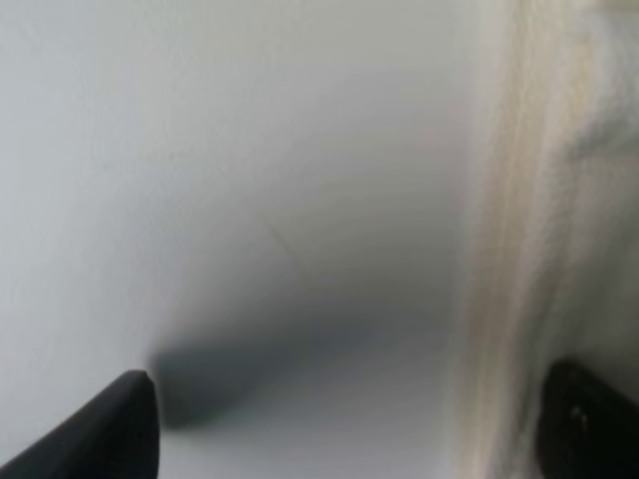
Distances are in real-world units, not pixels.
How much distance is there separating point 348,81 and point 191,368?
63mm

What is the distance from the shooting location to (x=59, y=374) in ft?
0.401

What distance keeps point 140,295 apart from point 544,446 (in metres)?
0.077

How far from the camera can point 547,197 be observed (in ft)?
0.326

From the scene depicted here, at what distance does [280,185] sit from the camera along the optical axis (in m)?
0.109

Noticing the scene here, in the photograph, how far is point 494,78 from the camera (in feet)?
0.325

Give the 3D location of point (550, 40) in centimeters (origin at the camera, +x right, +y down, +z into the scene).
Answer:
(3.6, -3.0, 9.4)

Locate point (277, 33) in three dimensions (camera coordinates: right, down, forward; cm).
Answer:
(-0.7, -3.4, 10.1)

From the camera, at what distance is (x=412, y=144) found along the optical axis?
0.342ft

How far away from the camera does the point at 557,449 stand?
100 mm

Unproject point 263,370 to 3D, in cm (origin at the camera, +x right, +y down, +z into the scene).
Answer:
(-1.1, 2.7, 12.0)

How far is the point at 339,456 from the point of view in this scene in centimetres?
12.6

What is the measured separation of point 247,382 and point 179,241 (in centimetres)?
3.2

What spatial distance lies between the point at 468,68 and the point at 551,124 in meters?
0.016

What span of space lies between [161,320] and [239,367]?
0.018 meters

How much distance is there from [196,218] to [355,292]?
0.033 meters

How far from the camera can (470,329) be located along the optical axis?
11.3 cm

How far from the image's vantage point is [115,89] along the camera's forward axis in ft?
0.345
